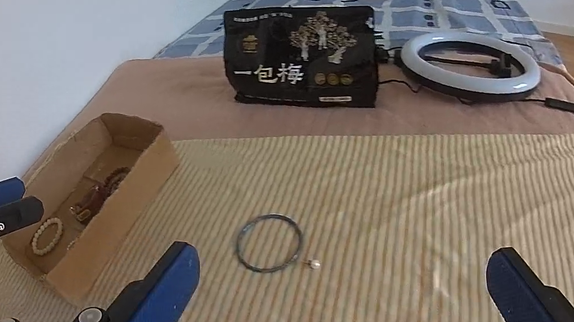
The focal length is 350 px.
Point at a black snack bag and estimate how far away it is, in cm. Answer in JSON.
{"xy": [287, 56], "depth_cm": 50.4}
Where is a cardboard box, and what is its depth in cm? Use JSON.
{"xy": [109, 142], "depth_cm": 47.8}
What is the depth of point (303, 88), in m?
0.517
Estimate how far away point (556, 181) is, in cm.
36.3
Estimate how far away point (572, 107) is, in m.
0.472
